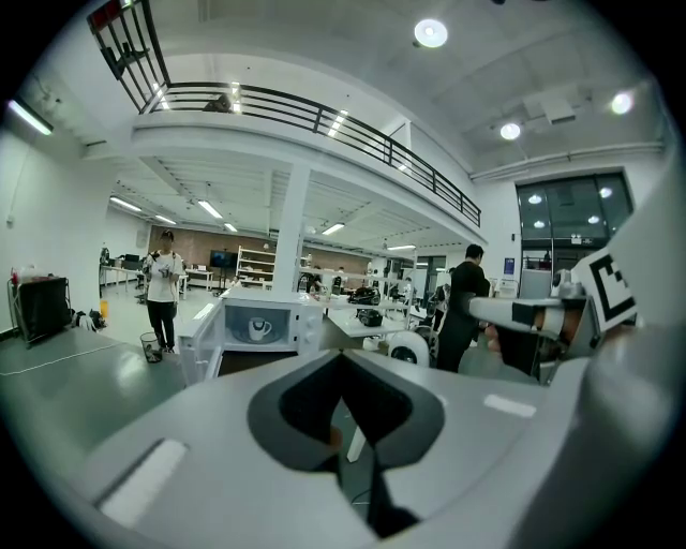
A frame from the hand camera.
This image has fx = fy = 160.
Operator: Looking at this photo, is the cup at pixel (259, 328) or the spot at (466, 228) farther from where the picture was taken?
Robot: The spot at (466, 228)
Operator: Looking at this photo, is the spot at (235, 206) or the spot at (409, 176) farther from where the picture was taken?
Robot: The spot at (235, 206)
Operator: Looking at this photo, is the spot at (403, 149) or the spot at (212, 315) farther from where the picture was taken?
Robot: The spot at (403, 149)
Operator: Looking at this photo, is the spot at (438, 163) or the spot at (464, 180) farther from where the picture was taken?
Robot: The spot at (464, 180)
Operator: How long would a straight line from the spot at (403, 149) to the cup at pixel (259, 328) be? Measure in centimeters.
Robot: ~334 cm
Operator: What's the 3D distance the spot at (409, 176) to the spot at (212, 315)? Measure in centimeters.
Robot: ~326 cm
